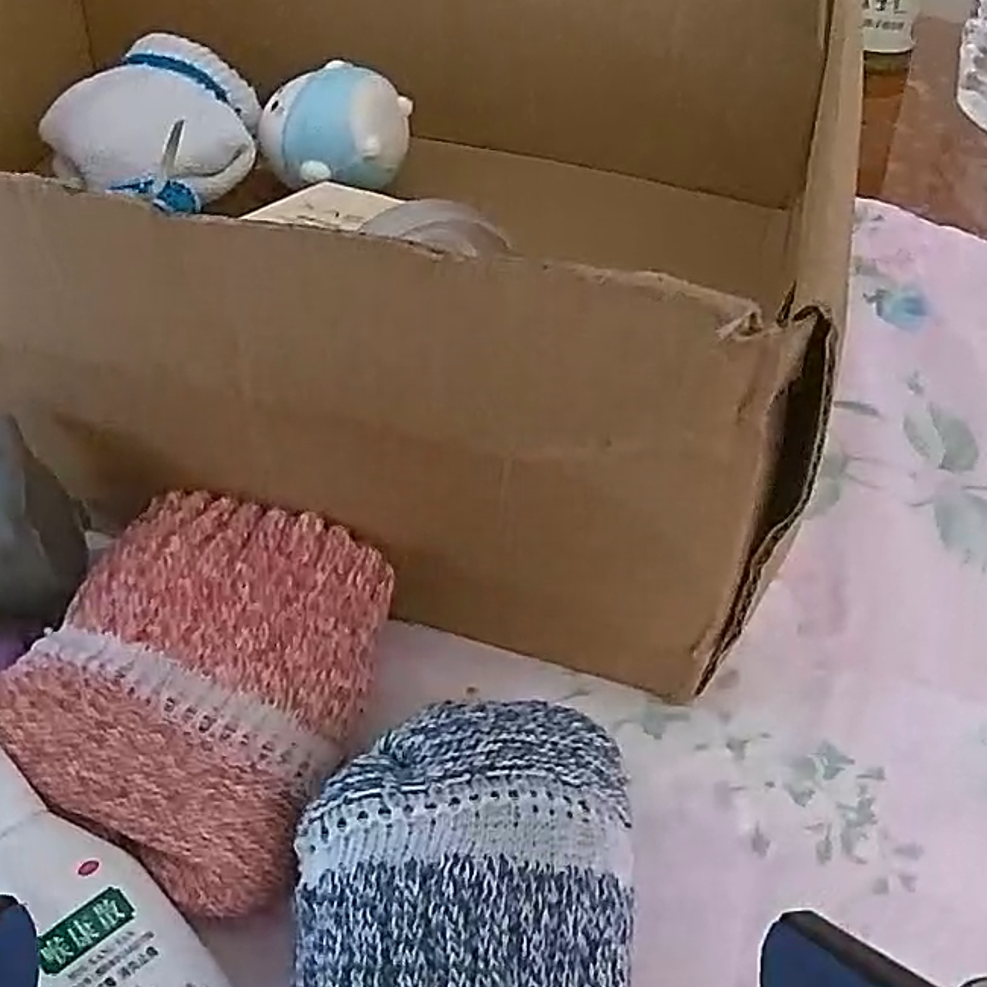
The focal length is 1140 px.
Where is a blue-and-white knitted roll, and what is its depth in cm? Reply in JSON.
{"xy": [471, 855], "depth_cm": 17.6}
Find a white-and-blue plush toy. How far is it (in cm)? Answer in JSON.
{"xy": [336, 122], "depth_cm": 32.4}
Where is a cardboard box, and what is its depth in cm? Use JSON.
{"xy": [573, 436], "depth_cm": 18.6}
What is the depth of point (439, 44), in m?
0.348
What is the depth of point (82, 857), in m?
0.188
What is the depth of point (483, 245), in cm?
26.4
